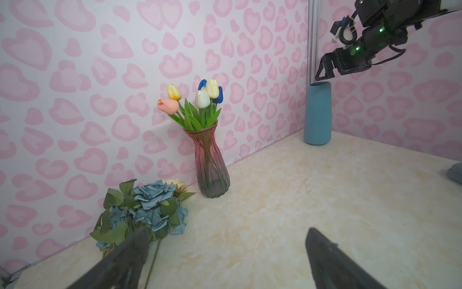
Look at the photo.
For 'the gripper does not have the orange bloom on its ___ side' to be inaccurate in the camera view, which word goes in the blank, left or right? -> Left.
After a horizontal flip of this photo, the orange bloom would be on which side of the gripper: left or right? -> Right.
